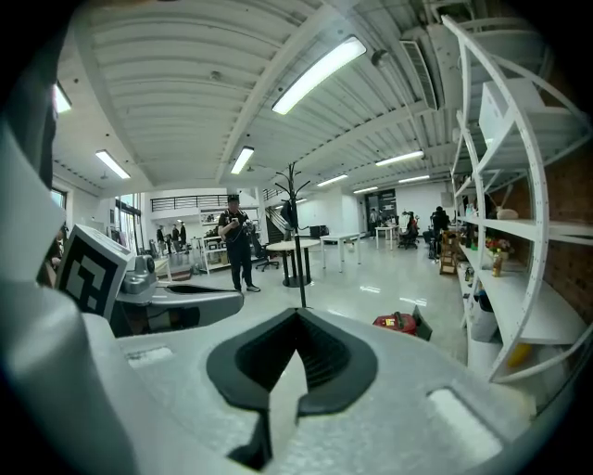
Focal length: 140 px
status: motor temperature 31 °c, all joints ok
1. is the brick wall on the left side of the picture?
no, it's on the right
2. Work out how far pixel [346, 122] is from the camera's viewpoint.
About 2.07 m.
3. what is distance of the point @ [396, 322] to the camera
Its depth is about 0.69 m.
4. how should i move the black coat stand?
grip the pole and keep it upright
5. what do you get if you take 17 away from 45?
45 minus 17 is 28.
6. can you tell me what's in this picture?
a fisheye view of a bright, open workspace with white tables, shelves on the right, a black coat stand and a person in dark clothes standing near the middle.
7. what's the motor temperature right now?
31 °c
